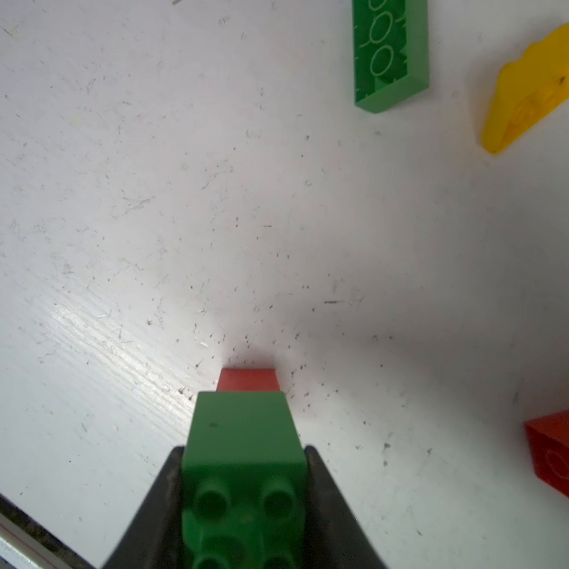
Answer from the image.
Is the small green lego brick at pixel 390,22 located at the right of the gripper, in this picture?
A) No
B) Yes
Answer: B
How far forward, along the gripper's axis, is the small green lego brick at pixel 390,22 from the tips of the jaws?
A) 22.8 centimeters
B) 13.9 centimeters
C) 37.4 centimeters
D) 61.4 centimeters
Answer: B
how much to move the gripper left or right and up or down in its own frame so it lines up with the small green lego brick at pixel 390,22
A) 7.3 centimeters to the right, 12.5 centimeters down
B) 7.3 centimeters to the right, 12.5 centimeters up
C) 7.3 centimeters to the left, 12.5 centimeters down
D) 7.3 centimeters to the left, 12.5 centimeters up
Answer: B
